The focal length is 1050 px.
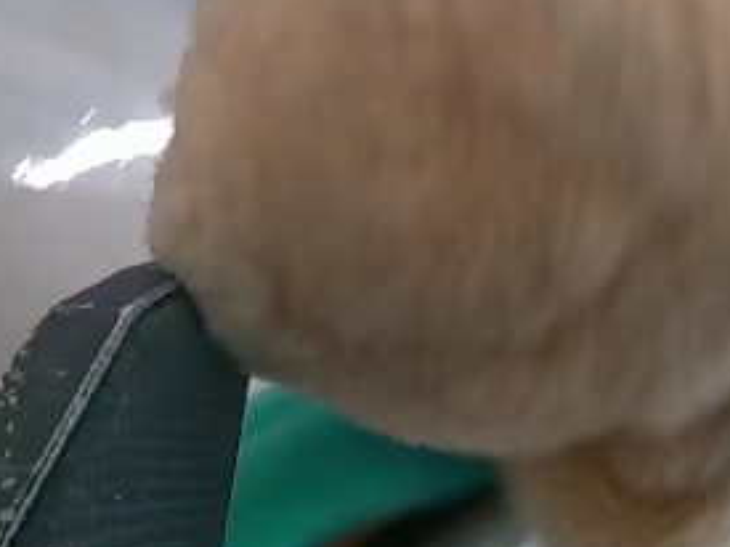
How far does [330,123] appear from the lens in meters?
0.08

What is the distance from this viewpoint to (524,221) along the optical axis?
0.08 m

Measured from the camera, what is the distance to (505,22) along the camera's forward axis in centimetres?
7.5

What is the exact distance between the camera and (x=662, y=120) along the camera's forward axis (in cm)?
7.3

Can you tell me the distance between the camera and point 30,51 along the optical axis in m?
0.41

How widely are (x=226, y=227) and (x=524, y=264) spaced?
0.02 m

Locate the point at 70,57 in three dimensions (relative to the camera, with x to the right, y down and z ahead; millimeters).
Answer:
(-116, -87, 435)

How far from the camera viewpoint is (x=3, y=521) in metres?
0.07

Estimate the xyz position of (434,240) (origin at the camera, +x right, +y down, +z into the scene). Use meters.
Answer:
(0.005, -0.003, 0.079)

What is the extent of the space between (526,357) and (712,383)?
0.02 m

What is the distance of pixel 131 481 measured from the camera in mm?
76

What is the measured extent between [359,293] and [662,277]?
0.92 inches

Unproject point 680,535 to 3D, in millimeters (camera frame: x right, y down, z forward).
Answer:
(31, 26, 100)

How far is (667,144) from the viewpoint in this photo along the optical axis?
7.4cm

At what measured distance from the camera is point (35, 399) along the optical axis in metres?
0.07

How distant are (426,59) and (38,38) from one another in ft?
1.22

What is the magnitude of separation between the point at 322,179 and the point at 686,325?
3.0 cm
